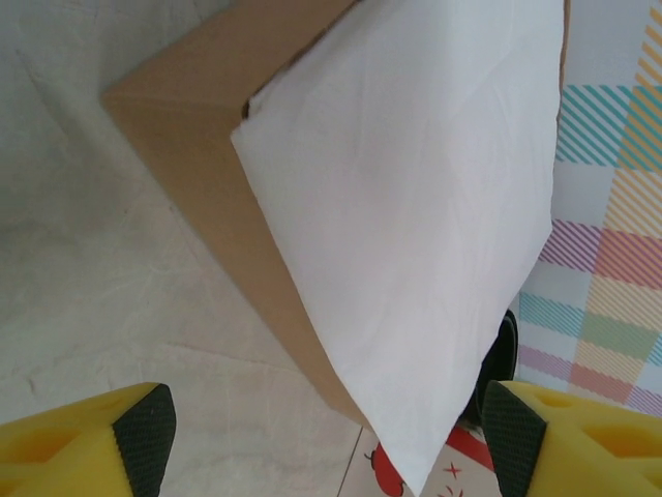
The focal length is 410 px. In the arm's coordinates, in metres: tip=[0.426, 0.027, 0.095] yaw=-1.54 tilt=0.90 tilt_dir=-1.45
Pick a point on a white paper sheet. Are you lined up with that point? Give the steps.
White paper sheet: pixel (396, 154)
Going straight down, the gripper lands at: (156, 306)
Offset right in the picture ≈ 0.040 m
Offset up in the picture ≈ 0.051 m
Picture right, in the arm's axes = (cos(yaw), sin(yaw)) = (cos(-1.54), sin(-1.54)) = (0.031, -1.000)
Picture up, in the arm's axes = (-sin(yaw), cos(yaw)) = (1.000, 0.031)
Move = offset right × picture right + offset up × picture up = 0.040 × (0.031, -1.000) + 0.051 × (1.000, 0.031) = (0.052, -0.038) m
New position = tip + move = (0.426, 0.027) + (0.052, -0.038) = (0.478, -0.011) m
Length of the move = √(0.052² + (-0.038)²) = 0.064 m
Lined up (within 0.02 m)? 0.064 ≥ 0.02, so no
